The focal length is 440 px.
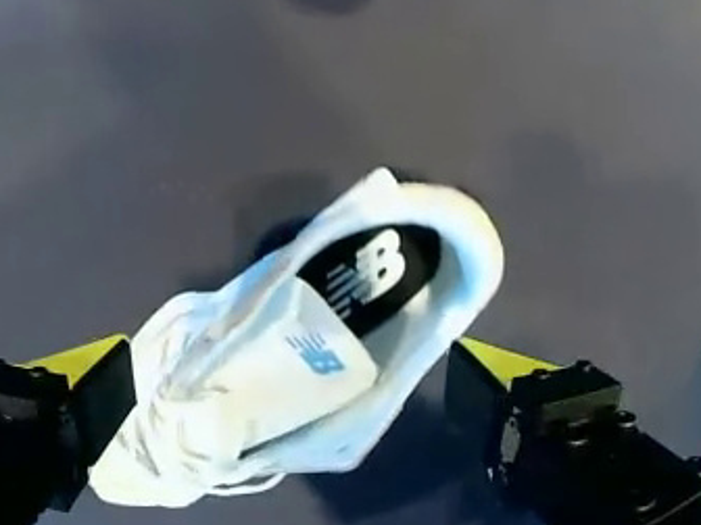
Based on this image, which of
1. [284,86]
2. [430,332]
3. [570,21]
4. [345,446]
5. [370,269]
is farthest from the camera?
[570,21]

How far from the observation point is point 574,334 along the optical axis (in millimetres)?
309

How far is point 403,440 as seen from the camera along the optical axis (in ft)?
0.982

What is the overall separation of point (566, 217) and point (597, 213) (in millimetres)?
32

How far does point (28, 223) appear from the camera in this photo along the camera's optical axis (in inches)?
10.02

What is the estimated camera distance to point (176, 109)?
0.858 ft

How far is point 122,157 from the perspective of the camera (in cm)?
26.0

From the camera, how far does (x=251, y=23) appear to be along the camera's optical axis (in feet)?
0.860

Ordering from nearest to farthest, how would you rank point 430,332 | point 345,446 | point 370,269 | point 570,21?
point 345,446 < point 430,332 < point 370,269 < point 570,21

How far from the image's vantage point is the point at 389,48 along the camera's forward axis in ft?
0.901

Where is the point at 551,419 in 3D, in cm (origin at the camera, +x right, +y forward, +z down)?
(3.7, 7.1, 3.0)

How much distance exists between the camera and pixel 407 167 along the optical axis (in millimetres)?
283

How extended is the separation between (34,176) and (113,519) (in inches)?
11.18

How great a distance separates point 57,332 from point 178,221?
12.7cm

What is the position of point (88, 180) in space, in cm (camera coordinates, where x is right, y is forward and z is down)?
(-17.8, 25.8, -5.1)

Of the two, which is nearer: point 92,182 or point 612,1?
point 92,182

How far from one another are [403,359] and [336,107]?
16.5cm

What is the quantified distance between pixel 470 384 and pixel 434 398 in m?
0.213

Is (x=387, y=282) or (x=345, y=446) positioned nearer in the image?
(x=345, y=446)

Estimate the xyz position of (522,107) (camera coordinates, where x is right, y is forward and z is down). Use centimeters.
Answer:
(12.9, 29.0, -10.7)

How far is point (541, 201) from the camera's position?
29.7 cm

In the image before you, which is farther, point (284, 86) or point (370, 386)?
point (284, 86)
